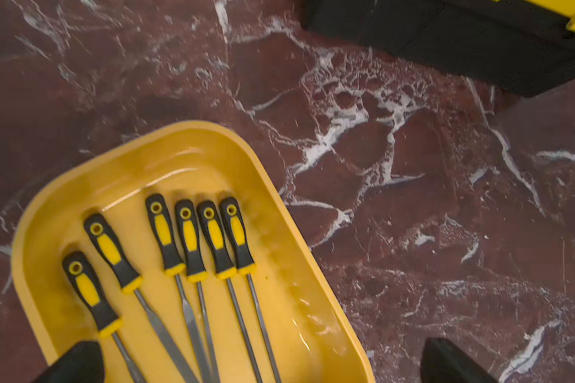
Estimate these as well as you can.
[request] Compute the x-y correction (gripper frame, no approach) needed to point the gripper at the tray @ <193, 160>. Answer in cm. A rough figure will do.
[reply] left 6 centimetres / down 4 centimetres
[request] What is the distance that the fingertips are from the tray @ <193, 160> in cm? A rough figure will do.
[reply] 21 centimetres
